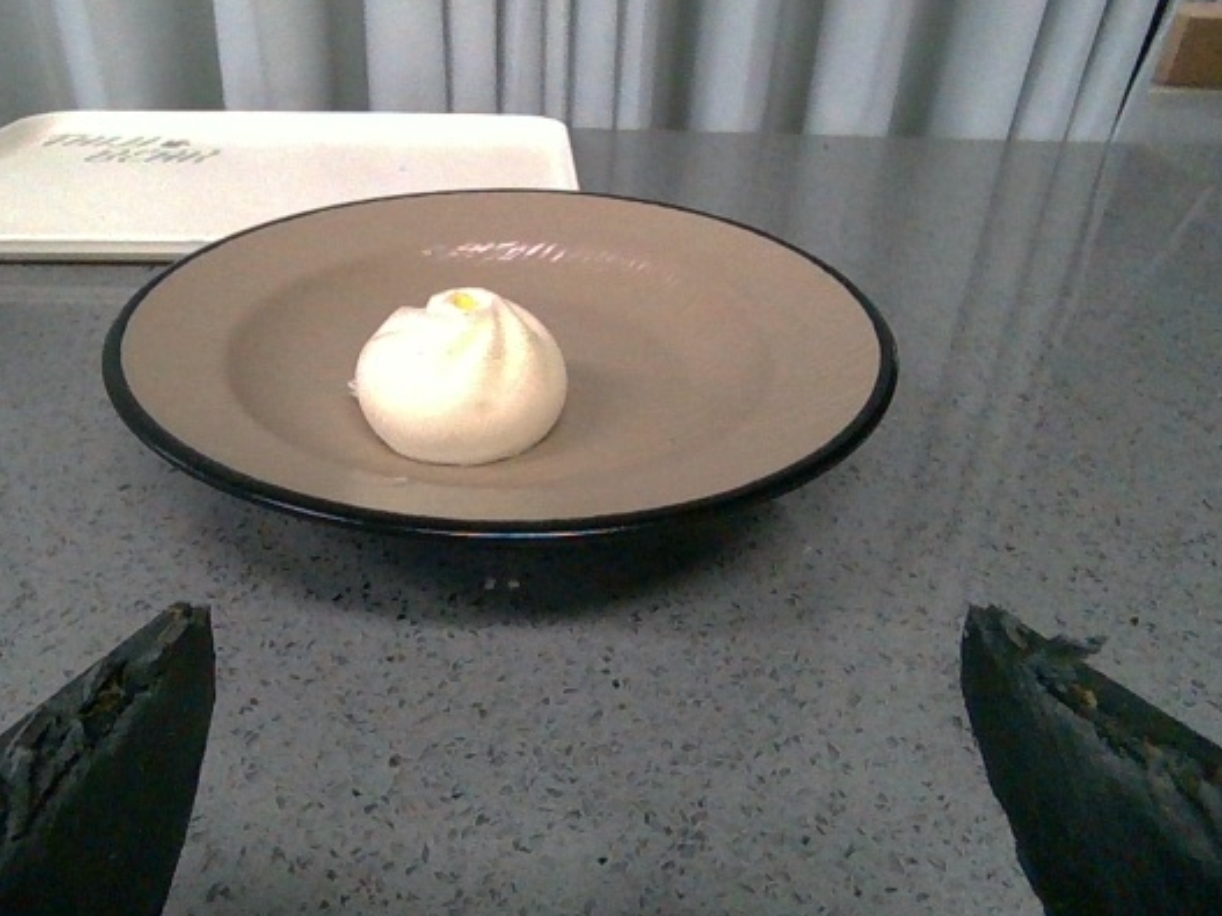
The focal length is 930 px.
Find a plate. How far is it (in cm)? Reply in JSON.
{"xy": [724, 358], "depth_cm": 29.5}
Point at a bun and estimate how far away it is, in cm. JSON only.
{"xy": [460, 379], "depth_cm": 23.3}
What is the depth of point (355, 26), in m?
0.695
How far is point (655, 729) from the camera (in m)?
0.201
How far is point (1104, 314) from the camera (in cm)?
39.9
